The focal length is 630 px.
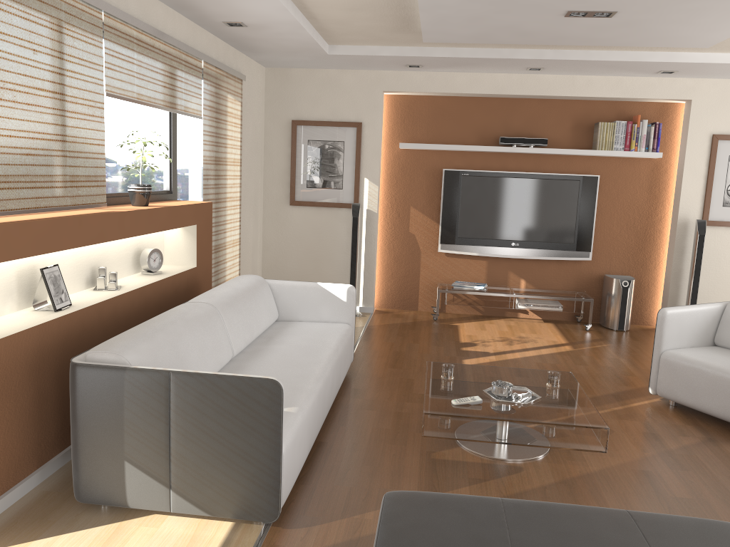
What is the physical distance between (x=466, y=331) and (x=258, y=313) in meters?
2.57

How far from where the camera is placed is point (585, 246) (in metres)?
6.58

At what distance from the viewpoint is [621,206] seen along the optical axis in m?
6.56

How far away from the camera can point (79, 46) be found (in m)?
3.18

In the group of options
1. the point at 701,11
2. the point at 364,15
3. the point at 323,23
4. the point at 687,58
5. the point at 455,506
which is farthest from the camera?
the point at 687,58

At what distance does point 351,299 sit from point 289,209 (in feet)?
7.83

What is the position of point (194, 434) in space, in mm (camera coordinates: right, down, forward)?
(-685, 648, 2535)

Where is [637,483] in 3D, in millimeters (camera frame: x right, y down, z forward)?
(1356, 1047, 3143)

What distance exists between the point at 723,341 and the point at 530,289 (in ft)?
7.78

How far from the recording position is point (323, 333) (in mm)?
4295

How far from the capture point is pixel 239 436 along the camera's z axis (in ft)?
8.25

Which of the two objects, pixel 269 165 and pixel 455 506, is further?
pixel 269 165

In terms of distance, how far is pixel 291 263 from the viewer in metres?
6.81

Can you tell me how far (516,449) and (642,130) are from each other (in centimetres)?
414

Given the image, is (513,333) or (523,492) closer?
(523,492)

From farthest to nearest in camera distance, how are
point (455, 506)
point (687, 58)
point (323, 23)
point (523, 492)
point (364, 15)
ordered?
point (687, 58) > point (323, 23) > point (364, 15) > point (523, 492) > point (455, 506)

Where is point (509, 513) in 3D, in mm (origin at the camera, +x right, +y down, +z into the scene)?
(489, 815, 2142)

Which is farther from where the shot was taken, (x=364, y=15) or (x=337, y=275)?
(x=337, y=275)

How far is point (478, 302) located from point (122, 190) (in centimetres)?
382

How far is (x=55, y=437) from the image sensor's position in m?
3.03

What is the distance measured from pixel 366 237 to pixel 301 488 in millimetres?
3977

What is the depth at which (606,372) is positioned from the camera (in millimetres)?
4976

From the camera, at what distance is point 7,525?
2.55 m
